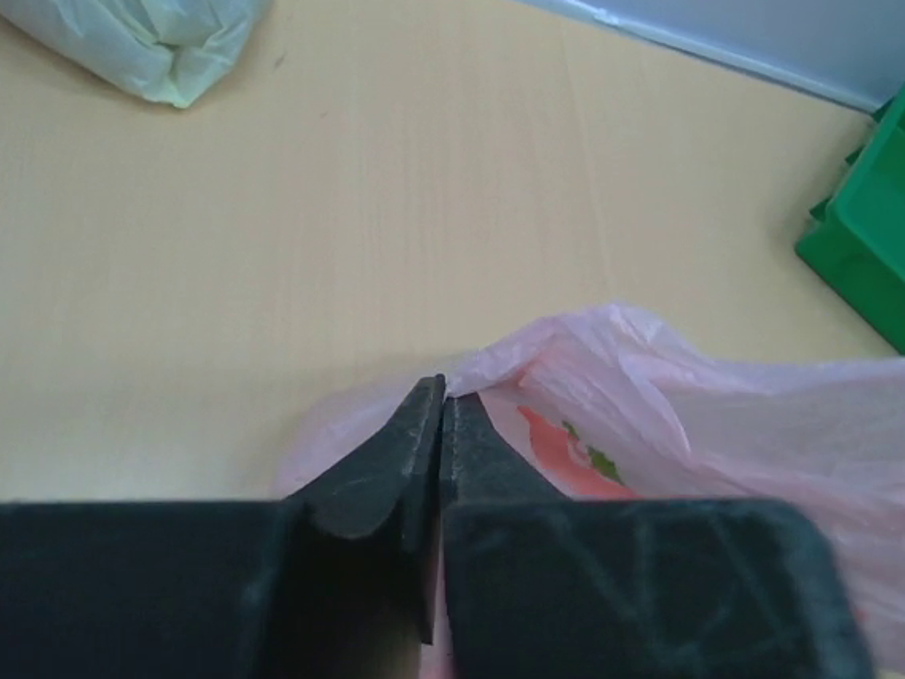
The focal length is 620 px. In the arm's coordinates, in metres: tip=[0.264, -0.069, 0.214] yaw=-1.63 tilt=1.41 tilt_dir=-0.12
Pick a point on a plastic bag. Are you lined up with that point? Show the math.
Plastic bag: pixel (156, 13)
Going straight down, the gripper lands at: (305, 539)
Offset right in the image ≈ -0.132 m
Offset up in the image ≈ 0.279 m
Image right, in the arm's axes = (cos(yaw), sin(yaw)) = (cos(-1.63), sin(-1.63)) = (-0.059, -0.998)
Image up, in the arm's axes = (-sin(yaw), cos(yaw)) = (0.998, -0.059)
Move = offset right * image right + offset up * image up = -0.132 * (-0.059, -0.998) + 0.279 * (0.998, -0.059) = (0.286, 0.115) m
Goal = tip + move = (0.264, -0.069) + (0.286, 0.115) = (0.550, 0.046) m
Distance to move = sqrt(0.286^2 + 0.115^2) = 0.308 m
Lined up (within 0.02 m)? 0.308 >= 0.02, so no
